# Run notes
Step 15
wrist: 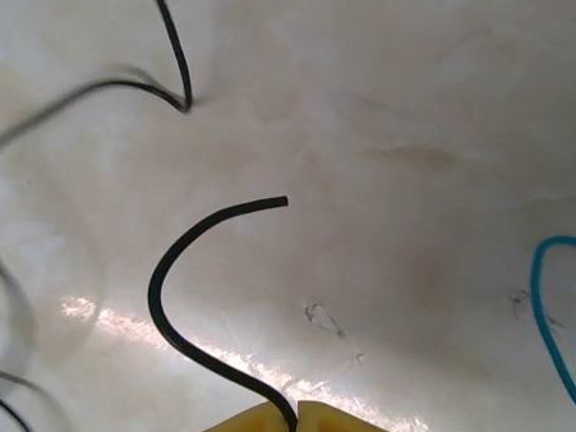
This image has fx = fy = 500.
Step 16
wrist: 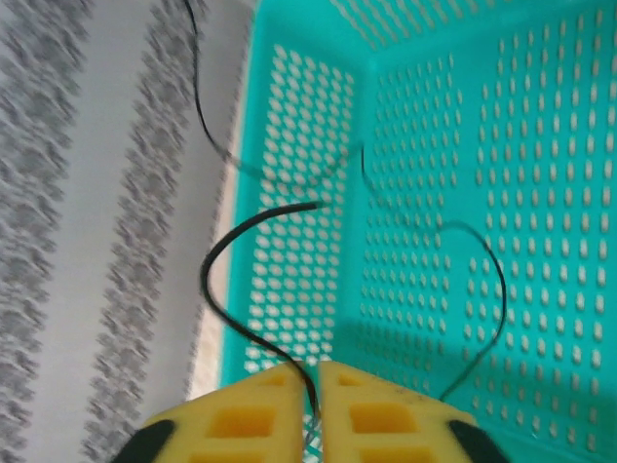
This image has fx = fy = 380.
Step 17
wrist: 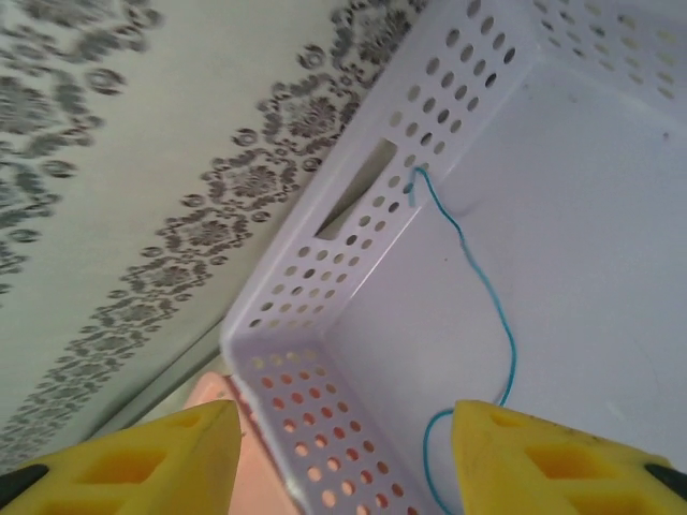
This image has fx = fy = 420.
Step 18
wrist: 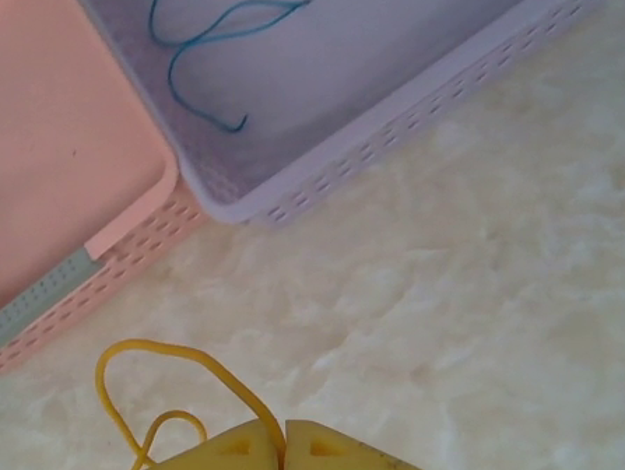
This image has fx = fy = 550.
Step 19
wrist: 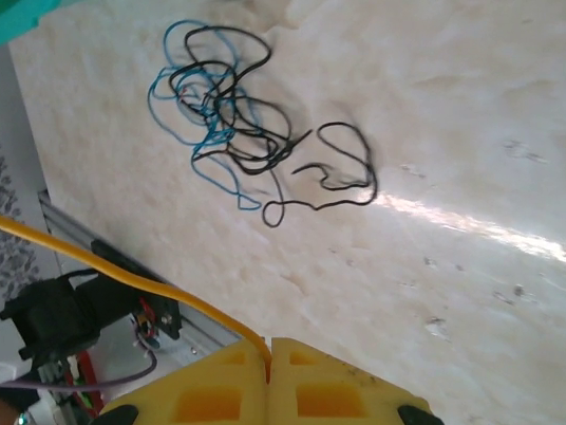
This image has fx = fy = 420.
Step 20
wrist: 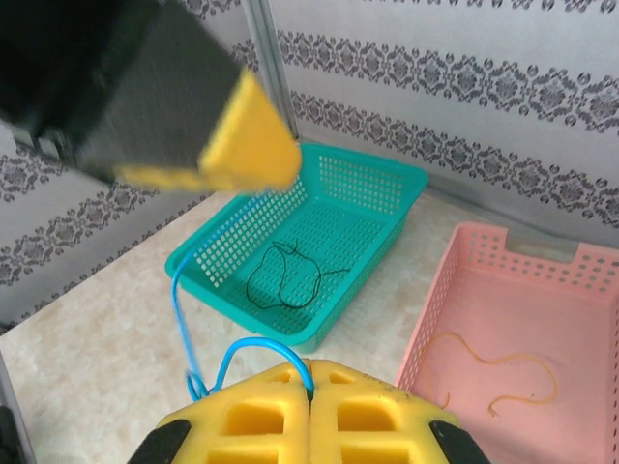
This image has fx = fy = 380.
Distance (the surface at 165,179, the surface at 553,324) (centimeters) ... 51.9
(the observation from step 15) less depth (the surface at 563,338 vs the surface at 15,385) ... surface at 563,338
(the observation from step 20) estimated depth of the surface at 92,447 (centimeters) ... 48.1
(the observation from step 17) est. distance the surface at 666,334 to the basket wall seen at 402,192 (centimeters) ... 15.0
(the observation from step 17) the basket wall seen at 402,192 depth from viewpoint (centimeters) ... 25.8
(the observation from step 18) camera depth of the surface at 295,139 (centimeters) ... 34.6
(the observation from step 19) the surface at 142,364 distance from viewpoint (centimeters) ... 64.5
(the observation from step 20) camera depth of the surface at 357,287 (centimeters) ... 55.1
